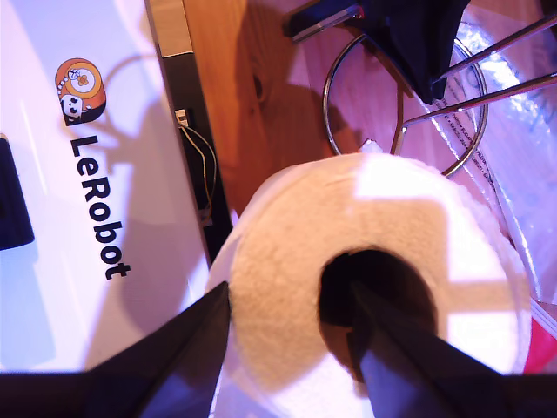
Depth-wise, of the spot at (343, 201) and the spot at (90, 186), the nearer is the spot at (343, 201).
The range from the camera to the spot at (415, 366) is 3.2 in.
The distance of the spot at (90, 186) from the spot at (415, 366) is about 11.8 in.
The scene depth at the spot at (195, 139) is 12.8 in.
The spot at (289, 227) has a depth from the camera of 4.6 in.
The 3D distance between the spot at (433, 219) and the spot at (195, 139) comes to 9.7 in.
The distance from the spot at (343, 201) to the spot at (452, 315) is 1.9 in.
The estimated depth of the spot at (433, 219) from the camera is 4.6 in.
